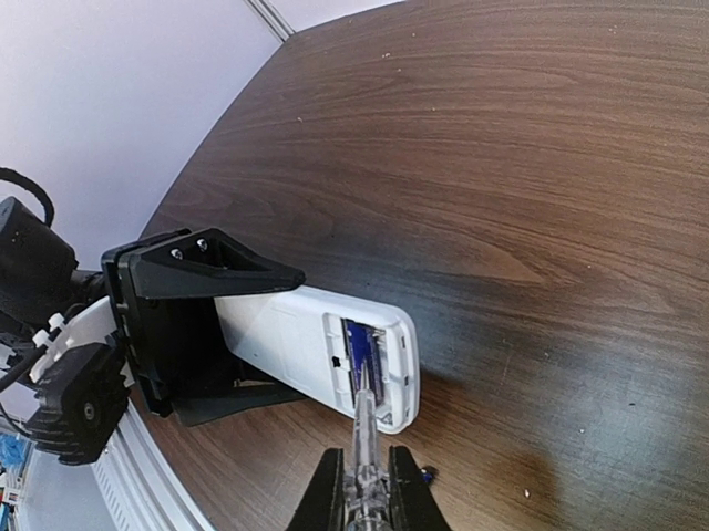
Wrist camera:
How much further from the lens than the surface at <321, 293> is the surface at <275, 58>, in centimeters? Digits only.
Answer: 51.0
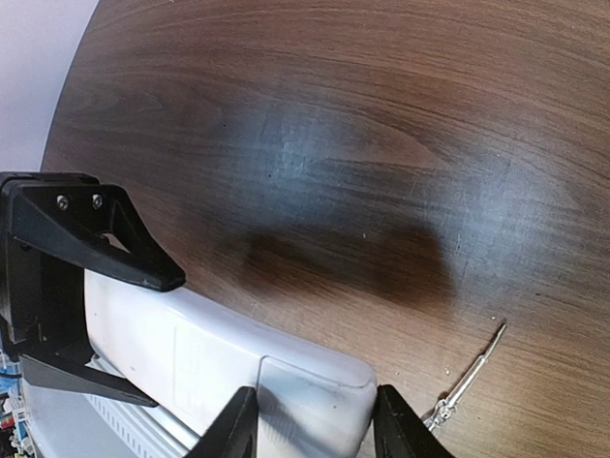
How much further from the lens than the surface at <308, 421> is the surface at <60, 411>, in centimeters? Digits only.
Answer: 32.7
